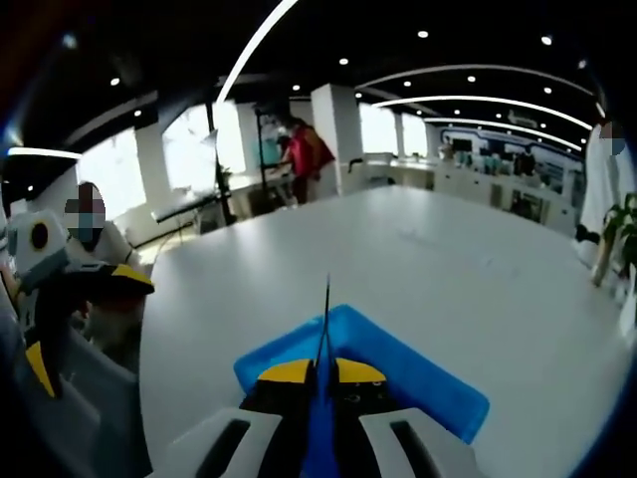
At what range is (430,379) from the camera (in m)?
0.129

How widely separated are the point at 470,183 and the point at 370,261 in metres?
2.276

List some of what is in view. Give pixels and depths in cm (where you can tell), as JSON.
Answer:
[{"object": "blue container", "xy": [423, 386], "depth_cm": 13.5}, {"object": "tweezers", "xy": [325, 317]}, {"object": "white worktop", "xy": [398, 254], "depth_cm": 40.0}]

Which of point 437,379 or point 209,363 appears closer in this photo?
point 437,379

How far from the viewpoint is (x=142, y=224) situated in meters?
2.942

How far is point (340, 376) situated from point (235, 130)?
4.401 meters

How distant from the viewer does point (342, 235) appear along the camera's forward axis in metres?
0.509

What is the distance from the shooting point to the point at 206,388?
0.170 metres

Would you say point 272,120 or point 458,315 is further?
point 272,120

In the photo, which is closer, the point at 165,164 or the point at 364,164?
the point at 364,164

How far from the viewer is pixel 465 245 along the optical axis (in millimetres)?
406

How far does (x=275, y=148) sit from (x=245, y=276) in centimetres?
172.2

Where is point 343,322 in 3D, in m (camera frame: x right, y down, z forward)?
(0.024, 0.069, 0.207)

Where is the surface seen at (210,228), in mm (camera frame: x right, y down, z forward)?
(-1159, -274, 2003)

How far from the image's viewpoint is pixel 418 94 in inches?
133.56

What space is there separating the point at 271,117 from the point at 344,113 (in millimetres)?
2232

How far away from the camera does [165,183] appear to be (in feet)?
9.764

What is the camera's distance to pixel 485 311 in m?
0.226
